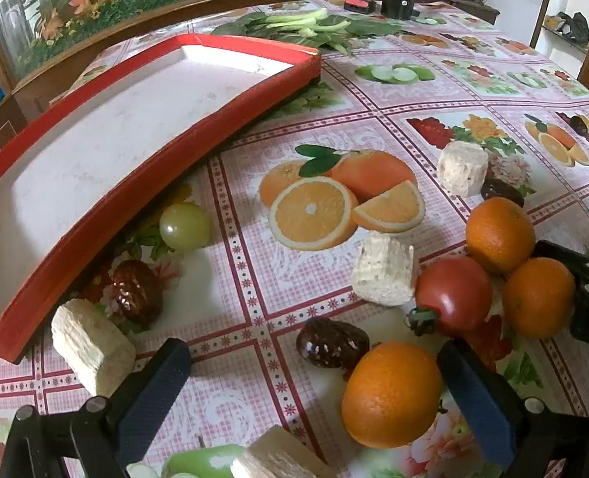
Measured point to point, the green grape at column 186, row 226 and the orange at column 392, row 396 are 11 centimetres apart.
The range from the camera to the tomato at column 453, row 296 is 9 centimetres.
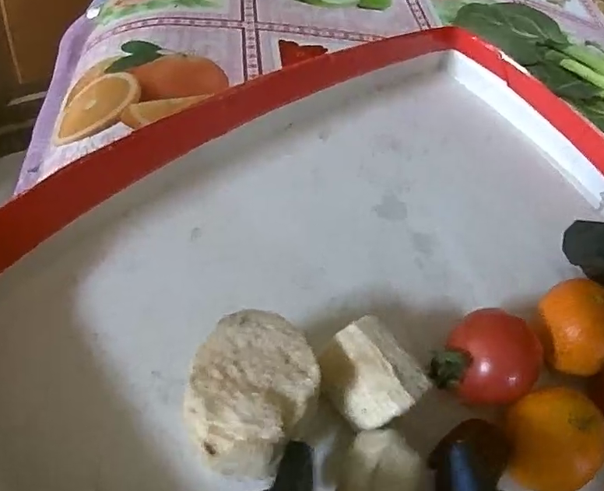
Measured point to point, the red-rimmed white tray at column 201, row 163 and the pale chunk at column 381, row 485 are 13 centimetres apart.
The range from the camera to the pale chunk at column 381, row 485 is 10 centimetres.
